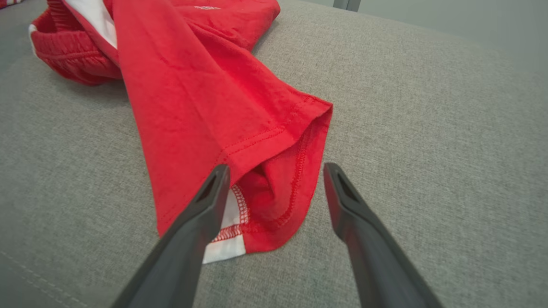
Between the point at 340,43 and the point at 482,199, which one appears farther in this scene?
the point at 340,43

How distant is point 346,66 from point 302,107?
97 mm

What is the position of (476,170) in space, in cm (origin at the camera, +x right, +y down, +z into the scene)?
(13.7, 1.1, 16.0)

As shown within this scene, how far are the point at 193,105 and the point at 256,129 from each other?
0.143 feet

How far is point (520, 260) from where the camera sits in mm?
127

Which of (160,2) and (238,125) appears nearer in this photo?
(238,125)

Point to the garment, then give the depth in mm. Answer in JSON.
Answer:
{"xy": [267, 206], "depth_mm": 129}

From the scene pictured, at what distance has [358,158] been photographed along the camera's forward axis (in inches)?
6.27

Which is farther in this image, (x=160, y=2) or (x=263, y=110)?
(x=160, y=2)

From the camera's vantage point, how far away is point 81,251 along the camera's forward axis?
0.128 metres

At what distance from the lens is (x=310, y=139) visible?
6.28 inches

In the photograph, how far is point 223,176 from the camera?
9.5 cm

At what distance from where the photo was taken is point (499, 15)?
0.525m

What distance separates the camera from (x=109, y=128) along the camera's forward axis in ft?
0.549

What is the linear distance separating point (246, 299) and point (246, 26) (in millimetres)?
212

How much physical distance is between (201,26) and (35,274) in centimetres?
20.1

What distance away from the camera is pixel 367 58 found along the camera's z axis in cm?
23.5

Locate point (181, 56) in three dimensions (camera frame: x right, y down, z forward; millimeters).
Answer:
(-64, -68, 162)
